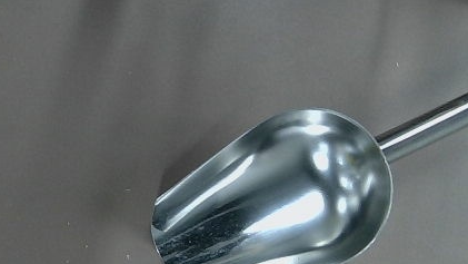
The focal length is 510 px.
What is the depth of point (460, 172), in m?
0.35
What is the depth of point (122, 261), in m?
0.33
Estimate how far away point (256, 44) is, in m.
0.35
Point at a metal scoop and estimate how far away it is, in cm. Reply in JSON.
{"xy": [276, 205], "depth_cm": 32.3}
